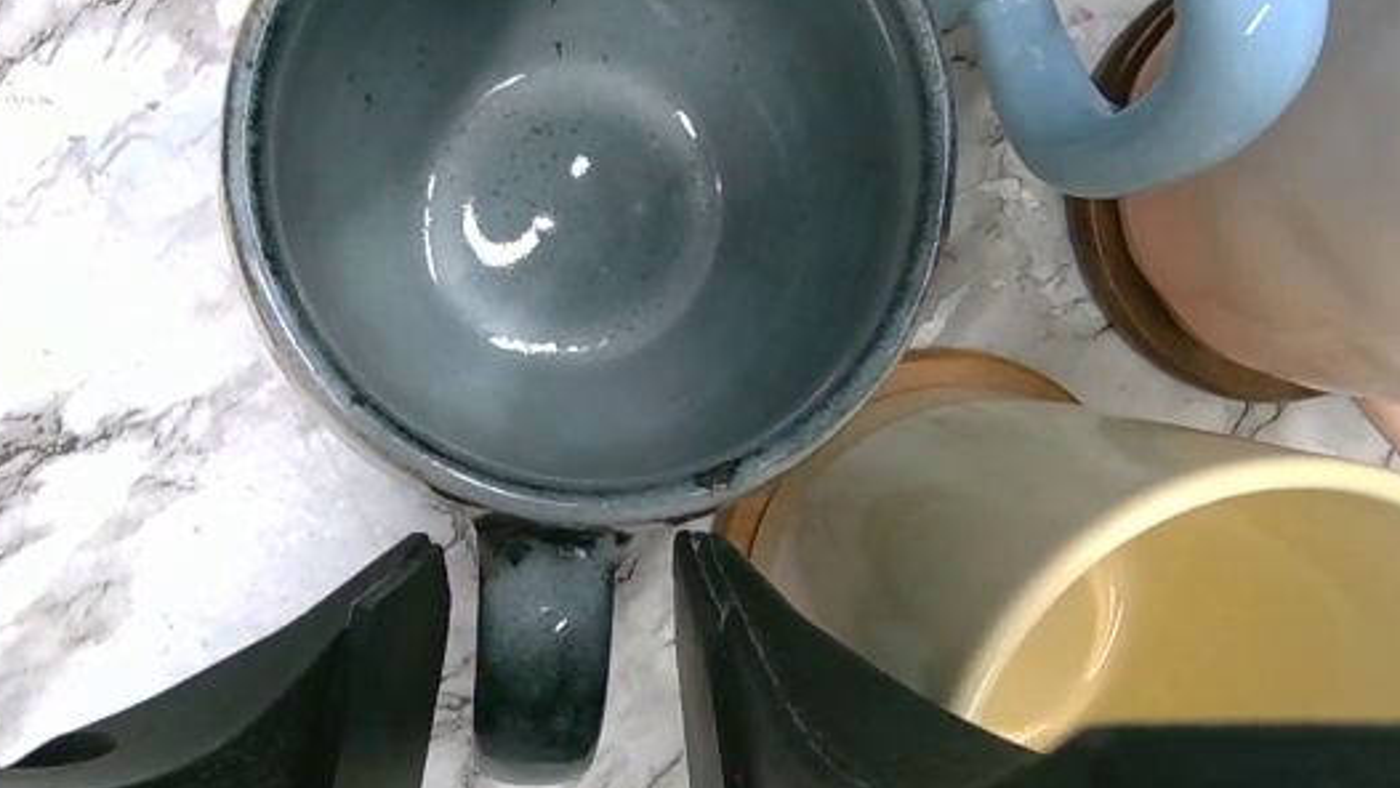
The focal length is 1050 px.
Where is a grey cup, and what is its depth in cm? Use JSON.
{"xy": [589, 113], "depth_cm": 14.2}
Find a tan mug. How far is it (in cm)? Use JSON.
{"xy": [1057, 565], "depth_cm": 11.0}
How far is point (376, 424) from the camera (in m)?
0.11
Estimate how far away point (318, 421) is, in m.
0.20
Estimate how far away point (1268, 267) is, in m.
0.16
